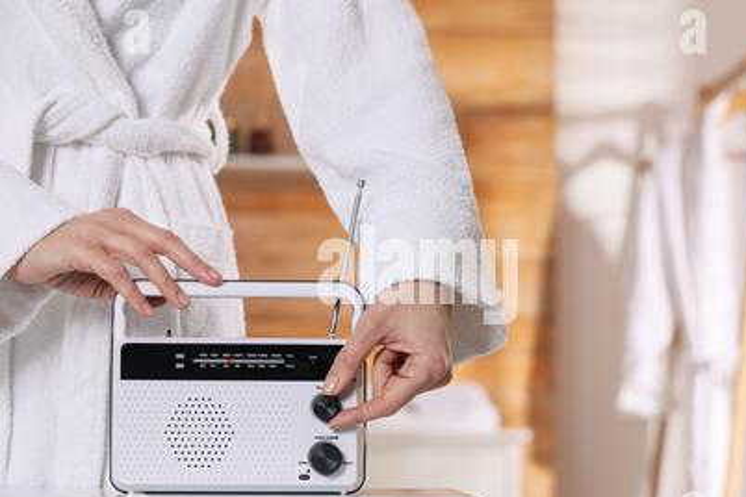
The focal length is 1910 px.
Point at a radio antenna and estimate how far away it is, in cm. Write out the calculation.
Location: (347, 254)
Edges: (331, 336), (362, 180)
Apparent span = sqrt((362 - 331)**2 + (336 - 180)**2) = 159 px
Actual span ~ 15.1 cm
Depth = focal length * actual span / apparent span = 1910 * 15.1 / 159 = 181.4 cm
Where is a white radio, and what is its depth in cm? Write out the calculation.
Location: (231, 407)
Edges: (110, 408), (362, 399)
Apparent span = sqrt((362 - 110)**2 + (408 - 399)**2) = 252 px
Actual span ~ 21.2 cm
Depth = focal length * actual span / apparent span = 1910 * 21.2 / 252 = 160.7 cm
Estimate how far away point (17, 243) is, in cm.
168.2
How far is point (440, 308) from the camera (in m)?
1.691
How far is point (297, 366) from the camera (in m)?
1.608
